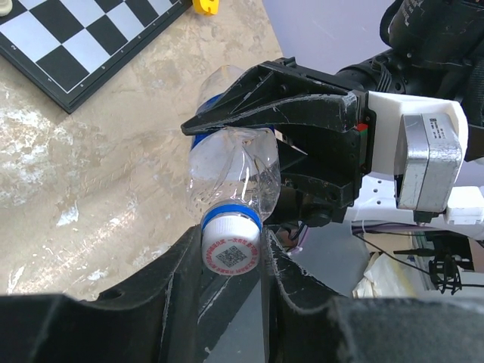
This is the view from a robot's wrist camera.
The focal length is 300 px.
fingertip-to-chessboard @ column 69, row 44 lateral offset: left by 172mm
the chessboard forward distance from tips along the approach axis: 227mm
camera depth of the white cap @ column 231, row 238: 134mm
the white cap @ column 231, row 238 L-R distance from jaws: right by 1mm
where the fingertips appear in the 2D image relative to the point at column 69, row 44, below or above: below
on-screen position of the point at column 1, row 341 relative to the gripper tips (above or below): below
